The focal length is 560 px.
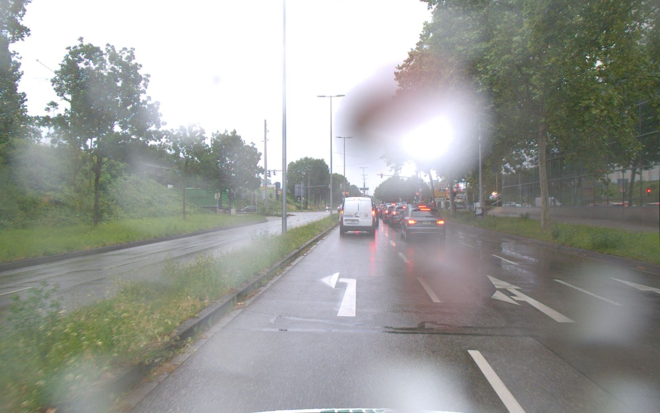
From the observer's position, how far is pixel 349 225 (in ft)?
87.0

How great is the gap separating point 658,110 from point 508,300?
69.5 ft

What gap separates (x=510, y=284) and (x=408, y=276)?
2053 millimetres

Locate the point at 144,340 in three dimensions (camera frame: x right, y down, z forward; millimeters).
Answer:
(-1647, 1127, 4799)

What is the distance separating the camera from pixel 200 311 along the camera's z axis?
6847 millimetres

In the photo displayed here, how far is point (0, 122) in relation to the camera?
1489 centimetres

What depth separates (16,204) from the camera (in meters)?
28.6

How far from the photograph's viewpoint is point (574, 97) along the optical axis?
22.8 m

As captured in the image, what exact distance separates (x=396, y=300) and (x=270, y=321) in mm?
2489

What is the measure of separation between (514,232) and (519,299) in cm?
1909

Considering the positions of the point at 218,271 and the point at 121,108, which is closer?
the point at 218,271

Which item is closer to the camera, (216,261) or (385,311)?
(385,311)

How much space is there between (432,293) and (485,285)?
63.7 inches

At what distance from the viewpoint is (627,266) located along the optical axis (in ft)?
50.5

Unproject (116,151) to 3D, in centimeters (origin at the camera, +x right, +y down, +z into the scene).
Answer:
(-1094, -245, 2778)

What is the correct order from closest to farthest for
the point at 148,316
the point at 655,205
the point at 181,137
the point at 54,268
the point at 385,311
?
the point at 148,316, the point at 385,311, the point at 54,268, the point at 655,205, the point at 181,137

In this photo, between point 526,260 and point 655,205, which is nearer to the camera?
point 526,260

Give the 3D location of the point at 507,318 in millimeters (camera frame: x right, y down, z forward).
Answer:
(2307, 1470, 7432)

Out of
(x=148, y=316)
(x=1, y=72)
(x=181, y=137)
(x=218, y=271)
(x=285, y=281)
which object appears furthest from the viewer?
(x=181, y=137)

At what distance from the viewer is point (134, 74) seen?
96.1ft

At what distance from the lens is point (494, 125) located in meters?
33.7

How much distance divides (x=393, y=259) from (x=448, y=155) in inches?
1320

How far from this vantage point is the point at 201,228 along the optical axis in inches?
1351
